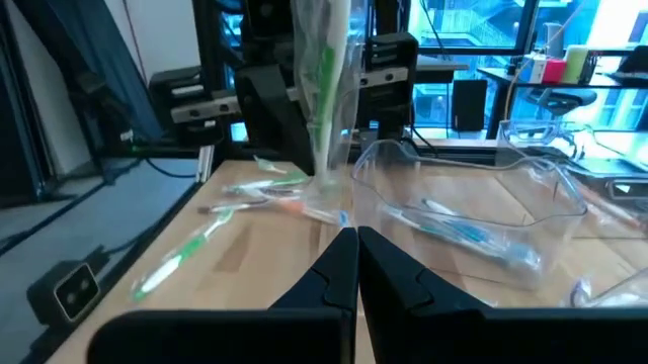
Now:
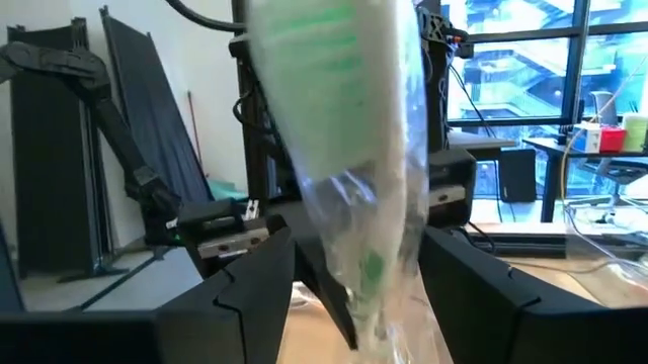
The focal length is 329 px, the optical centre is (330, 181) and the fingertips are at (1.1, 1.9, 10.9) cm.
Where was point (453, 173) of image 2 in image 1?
[398, 55]
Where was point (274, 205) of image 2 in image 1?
[242, 69]
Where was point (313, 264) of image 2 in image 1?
[278, 116]
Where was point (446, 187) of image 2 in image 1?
[392, 67]
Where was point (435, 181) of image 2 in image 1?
[384, 63]
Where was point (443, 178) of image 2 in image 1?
[391, 60]
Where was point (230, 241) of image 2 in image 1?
[200, 107]
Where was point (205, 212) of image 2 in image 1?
[174, 76]
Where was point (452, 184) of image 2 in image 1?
[397, 65]
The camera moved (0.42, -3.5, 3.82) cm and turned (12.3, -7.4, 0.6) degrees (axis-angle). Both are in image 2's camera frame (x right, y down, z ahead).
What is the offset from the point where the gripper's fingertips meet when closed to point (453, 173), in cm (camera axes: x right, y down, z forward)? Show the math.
Match in image 1: (398, 55)
Lens distortion: small
Without the rotation = (398, 55) rotated by (-12.3, 7.4, -0.6) degrees = (438, 127)
Shift in y = 127 − 173 = -46 px
Pixels from centre = 127 − 181 = -54 px
Depth = (focal length × move down − pixels from centre × move ahead) / shift = (329 × (-3.5) − (-54) × 3.82) / (-46) = (-1151.5 − (-206.28)) / (-46) = -945.22 / (-46) = 20.5 cm
Right of the camera = (x − centre x) × depth / focal length = (453 − 330) × 20.5 / 329 = 7.7 cm
Down from the camera = (y − centre y) × depth / focal length = (173 − 181) × 20.5 / 329 = -0.5 cm
Offset = (right, down, depth) − fingertips = (7.7, -0.5, 20.5) − (1.1, 1.9, 10.9) = (6.6, -2.4, 9.6) cm
If I closed now, would that point be between the fingertips? no
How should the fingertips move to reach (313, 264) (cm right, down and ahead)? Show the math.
Match in image 1: (278, 116)
Lens distortion: small
Without the rotation = (278, 116) rotated by (-12.3, 7.4, -0.6) degrees = (321, 188)
Shift in y = 188 − 264 = -76 px
Pixels from centre = 188 − 181 = 7 px
Depth = (focal length × move down − pixels from centre × move ahead) / shift = (329 × (-3.5) − 7 × 3.82) / (-76) = (-1151.5 − 26.74) / (-76) = -1178.24 / (-76) = 15.5 cm
Right of the camera = (x − centre x) × depth / focal length = (313 − 330) × 15.5 / 329 = -0.8 cm
Down from the camera = (y − centre y) × depth / focal length = (264 − 181) × 15.5 / 329 = 3.9 cm
Offset = (right, down, depth) − fingertips = (-0.8, 3.9, 15.5) − (1.1, 1.9, 10.9) = (-1.9, 2.0, 4.6) cm
If I closed now, would that point be between the fingertips? no
